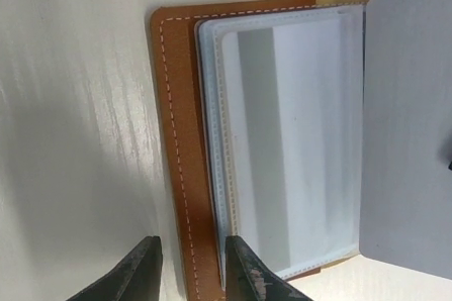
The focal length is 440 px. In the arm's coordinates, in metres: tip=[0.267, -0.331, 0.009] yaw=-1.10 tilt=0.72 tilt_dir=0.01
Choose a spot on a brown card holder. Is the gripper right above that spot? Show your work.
Brown card holder: pixel (174, 20)
Going straight down, the gripper lands at: (189, 245)
Gap right in the image ≈ -0.004 m
Gap up in the image ≈ 0.072 m
Image right, in the arm's axes = (cos(yaw), sin(yaw)) = (cos(-1.10), sin(-1.10)) = (0.454, -0.891)
Image up, in the arm's axes = (-sin(yaw), cos(yaw)) = (0.891, 0.454)
Move = gap right × image right + gap up × image up = -0.004 × (0.454, -0.891) + 0.072 × (0.891, 0.454) = (0.062, 0.036) m
Target = tip + move = (0.267, -0.331) + (0.062, 0.036) = (0.329, -0.295) m
Distance to move = √(0.062² + 0.036²) = 0.072 m
Lined up (within 0.02 m)? 0.072 ≥ 0.02, so no
